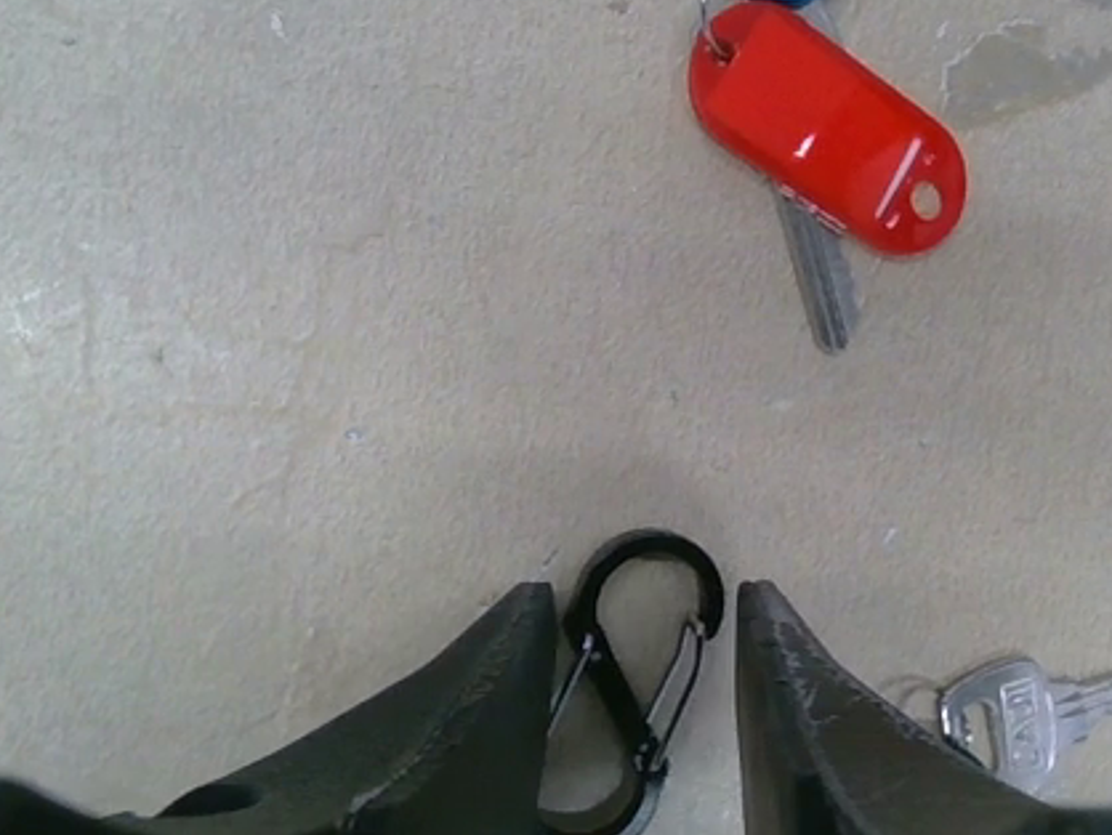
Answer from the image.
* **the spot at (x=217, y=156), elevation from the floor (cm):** 0
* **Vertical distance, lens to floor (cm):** 15
